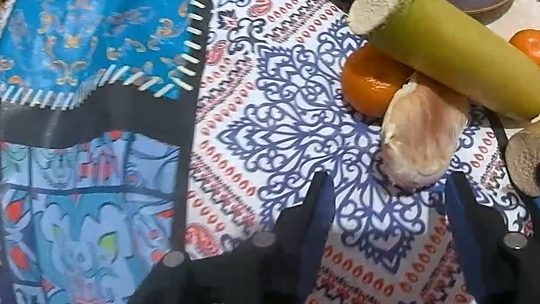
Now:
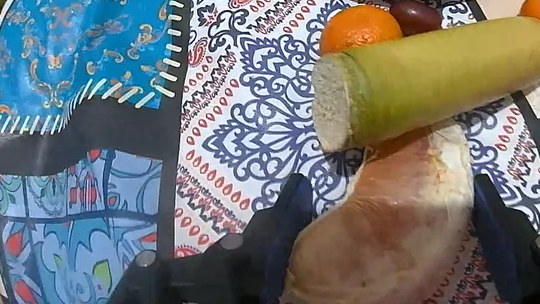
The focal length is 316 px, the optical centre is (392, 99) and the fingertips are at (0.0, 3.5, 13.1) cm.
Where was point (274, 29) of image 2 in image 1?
[288, 39]
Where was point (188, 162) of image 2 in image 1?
[202, 150]
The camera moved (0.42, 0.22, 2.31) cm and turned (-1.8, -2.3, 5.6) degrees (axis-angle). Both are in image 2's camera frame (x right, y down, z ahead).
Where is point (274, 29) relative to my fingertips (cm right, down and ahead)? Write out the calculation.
In image 1: (288, 39)
Lens distortion: too large to triangulate
Depth by eye: about 15.3 cm
Right of the camera: about -6.1 cm
Down from the camera: about -3.7 cm
Offset = (right, down, depth) - fingertips = (-6.1, -3.7, 15.3) - (0.0, 3.5, 13.1) = (-6.1, -7.2, 2.2) cm
Between the fingers? no
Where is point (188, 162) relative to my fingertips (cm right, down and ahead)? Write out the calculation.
In image 1: (202, 150)
Lens distortion: too large to triangulate
Depth by eye: about 11.6 cm
Right of the camera: about -9.0 cm
Down from the camera: about 2.7 cm
Offset = (right, down, depth) - fingertips = (-9.0, 2.7, 11.6) - (0.0, 3.5, 13.1) = (-9.0, -0.8, -1.5) cm
Between the fingers? no
